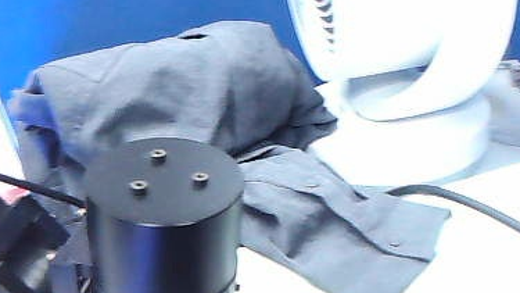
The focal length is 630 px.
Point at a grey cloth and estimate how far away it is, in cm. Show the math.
Location: (222, 85)
Edges: (50, 63), (444, 218)
Size in the image = √((444 - 50)² + (218 - 63)²) = 423 px
Real size ≈ 31.8 cm
Depth = focal length · real size / size in the image = 630 · 31.8 / 423 = 47.4 cm
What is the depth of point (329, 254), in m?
0.452
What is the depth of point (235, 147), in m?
0.541
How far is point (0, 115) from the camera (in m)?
0.633
